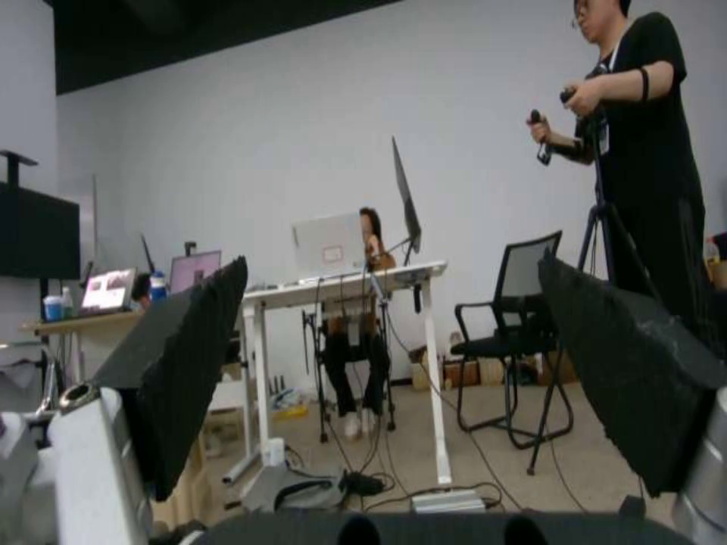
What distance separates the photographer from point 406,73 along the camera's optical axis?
3978 millimetres

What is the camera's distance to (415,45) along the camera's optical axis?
3.970 metres

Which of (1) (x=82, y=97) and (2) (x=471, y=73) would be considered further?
(1) (x=82, y=97)

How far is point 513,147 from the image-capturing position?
374.9cm

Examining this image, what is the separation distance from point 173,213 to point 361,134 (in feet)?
7.825

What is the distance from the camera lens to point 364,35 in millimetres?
4071

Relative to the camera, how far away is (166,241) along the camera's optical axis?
4.432 meters

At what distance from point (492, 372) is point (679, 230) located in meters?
2.169

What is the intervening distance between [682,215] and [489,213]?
2.401 meters

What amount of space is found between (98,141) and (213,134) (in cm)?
161.9

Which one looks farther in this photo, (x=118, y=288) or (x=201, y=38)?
(x=201, y=38)

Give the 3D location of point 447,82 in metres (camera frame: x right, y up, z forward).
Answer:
(0.874, 1.514, 3.899)

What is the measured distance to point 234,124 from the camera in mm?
4327

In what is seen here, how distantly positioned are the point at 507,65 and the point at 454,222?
1.317 m

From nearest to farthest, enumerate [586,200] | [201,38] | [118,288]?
[118,288], [586,200], [201,38]

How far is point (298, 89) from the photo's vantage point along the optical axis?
13.757 feet

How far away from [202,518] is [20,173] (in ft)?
10.388

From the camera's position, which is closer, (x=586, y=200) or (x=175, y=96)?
(x=586, y=200)

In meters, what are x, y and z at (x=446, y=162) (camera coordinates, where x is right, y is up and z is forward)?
(0.861, 0.871, 3.879)

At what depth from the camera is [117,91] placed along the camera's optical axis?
4638 millimetres

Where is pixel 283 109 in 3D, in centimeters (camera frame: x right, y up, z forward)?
(-92.5, 140.5, 422.1)

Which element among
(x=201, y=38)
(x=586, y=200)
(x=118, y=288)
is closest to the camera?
(x=118, y=288)

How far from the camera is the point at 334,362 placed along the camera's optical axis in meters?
2.384
